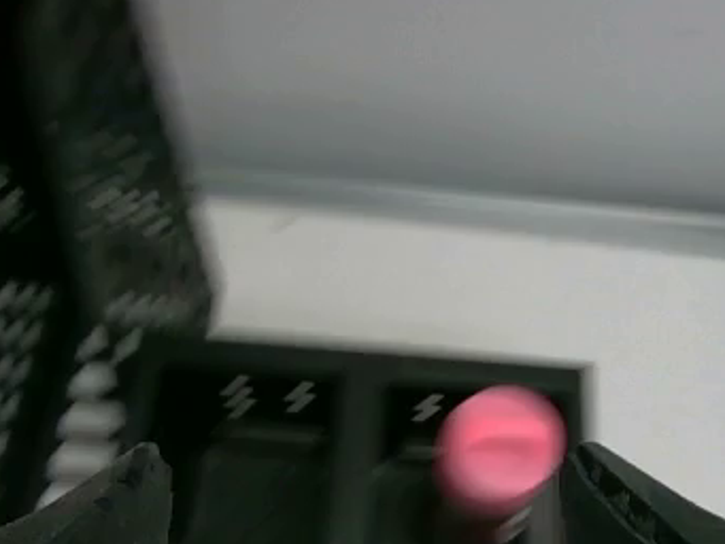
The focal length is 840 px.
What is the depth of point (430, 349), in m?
0.490
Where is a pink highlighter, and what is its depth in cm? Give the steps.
Pixel: (502, 443)
Endpoints: (438, 438), (536, 495)
Span in the image = sqrt((536 - 438)^2 + (495 - 438)^2) = 113 px
True span ≈ 4.0 cm
Distance from the camera = focal length * true span / span in the image = 840 * 4.0 / 113 = 29.7 cm
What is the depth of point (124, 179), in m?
0.319
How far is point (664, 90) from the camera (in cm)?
49.0
